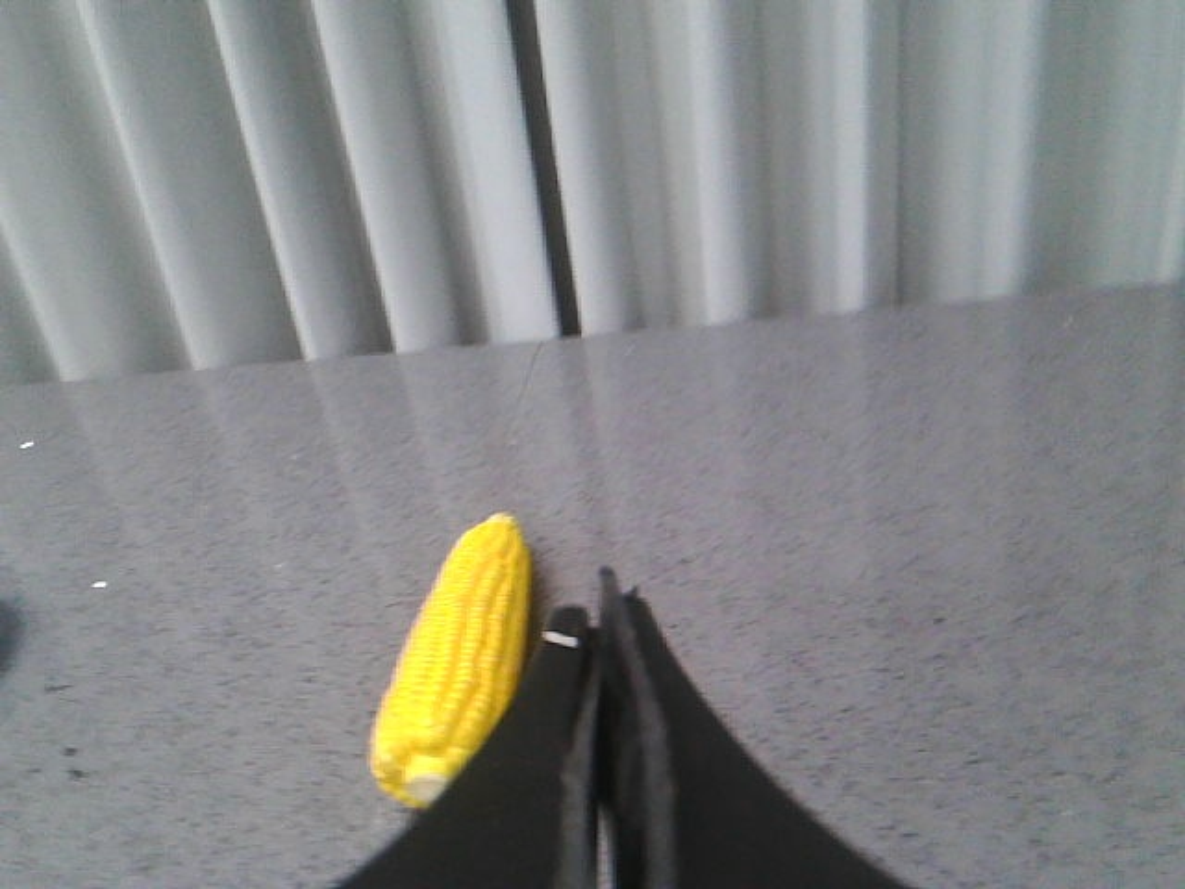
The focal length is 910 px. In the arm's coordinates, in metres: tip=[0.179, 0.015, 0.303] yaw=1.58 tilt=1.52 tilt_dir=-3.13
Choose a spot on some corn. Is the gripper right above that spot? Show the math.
Corn: pixel (458, 667)
Going straight down, the gripper lands: below the image
Error right in the image ≈ -0.079 m
Error up in the image ≈ 0.192 m
Image right, in the arm's axes = (cos(yaw), sin(yaw)) = (cos(1.58), sin(1.58)) = (-0.009, 1.000)
Image up, in the arm's axes = (-sin(yaw), cos(yaw)) = (-1.000, -0.009)
Move = error right × image right + error up × image up = -0.079 × (-0.009, 1.000) + 0.192 × (-1.000, -0.009) = (-0.191, -0.081) m
Goal = tip + move = (0.179, 0.015) + (-0.191, -0.081) = (-0.012, -0.066) m
Length of the move = √((-0.191)² + (-0.081)²) = 0.207 m
Lined up (within 0.02 m)? 0.207 ≥ 0.02, so no
